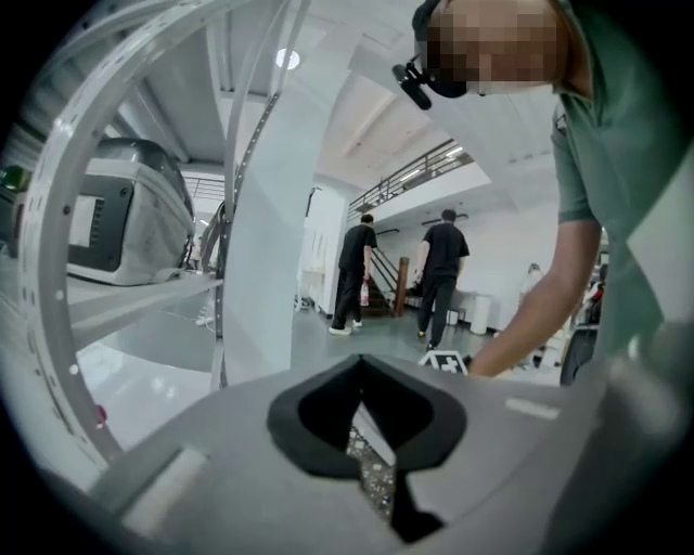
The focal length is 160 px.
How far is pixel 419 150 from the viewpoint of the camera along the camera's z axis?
182.35 inches

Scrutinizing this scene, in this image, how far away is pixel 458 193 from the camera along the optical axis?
230.5 centimetres

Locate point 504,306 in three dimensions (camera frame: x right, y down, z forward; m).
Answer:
(2.869, 0.572, 2.410)

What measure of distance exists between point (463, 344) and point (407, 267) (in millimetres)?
1835

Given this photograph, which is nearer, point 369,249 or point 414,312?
point 369,249

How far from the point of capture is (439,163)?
3025 millimetres

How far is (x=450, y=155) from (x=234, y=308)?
4.45 meters

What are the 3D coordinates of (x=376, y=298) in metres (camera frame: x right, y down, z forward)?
(0.532, 0.507, 3.623)

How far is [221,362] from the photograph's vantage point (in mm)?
426

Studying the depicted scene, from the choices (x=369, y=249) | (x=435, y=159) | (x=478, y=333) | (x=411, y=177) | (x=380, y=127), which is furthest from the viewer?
(x=380, y=127)

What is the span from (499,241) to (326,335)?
3.62 m

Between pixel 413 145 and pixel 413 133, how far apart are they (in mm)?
520

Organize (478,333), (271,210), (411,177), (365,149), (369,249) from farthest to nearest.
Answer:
1. (365,149)
2. (411,177)
3. (478,333)
4. (369,249)
5. (271,210)

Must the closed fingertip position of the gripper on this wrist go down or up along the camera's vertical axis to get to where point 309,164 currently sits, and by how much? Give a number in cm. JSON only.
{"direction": "up", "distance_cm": 43.1}

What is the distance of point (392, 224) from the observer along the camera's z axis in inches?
187.40

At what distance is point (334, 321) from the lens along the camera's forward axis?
215.8 cm

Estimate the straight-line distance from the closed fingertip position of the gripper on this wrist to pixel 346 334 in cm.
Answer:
214.7

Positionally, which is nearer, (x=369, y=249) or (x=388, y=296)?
(x=369, y=249)

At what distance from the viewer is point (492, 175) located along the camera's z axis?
1.59 metres

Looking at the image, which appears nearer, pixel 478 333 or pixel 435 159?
pixel 478 333

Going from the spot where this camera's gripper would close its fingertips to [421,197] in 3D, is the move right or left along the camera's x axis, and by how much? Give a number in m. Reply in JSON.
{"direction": "right", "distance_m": 1.368}

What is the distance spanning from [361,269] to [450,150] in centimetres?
343.5

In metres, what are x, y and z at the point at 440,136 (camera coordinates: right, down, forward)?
(2.740, -4.399, 3.802)

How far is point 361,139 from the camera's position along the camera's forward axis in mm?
5160

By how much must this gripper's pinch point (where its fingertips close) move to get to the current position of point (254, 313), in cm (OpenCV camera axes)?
(-30.1, 5.9, 32.5)

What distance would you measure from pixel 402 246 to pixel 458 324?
282.6 cm

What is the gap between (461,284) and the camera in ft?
10.81
